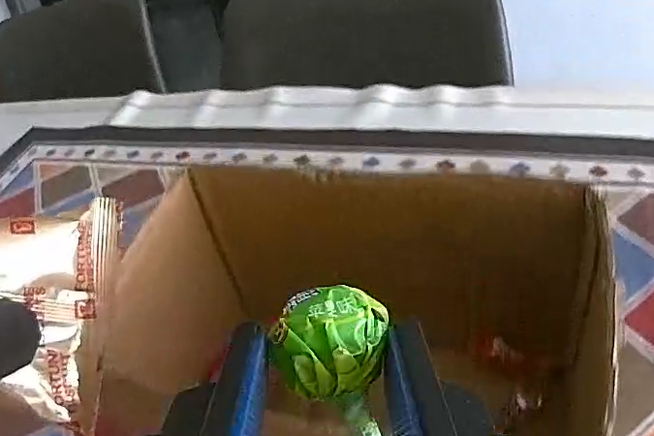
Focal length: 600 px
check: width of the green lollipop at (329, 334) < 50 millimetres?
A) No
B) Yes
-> B
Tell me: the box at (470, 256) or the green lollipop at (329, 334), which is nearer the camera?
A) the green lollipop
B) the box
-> A
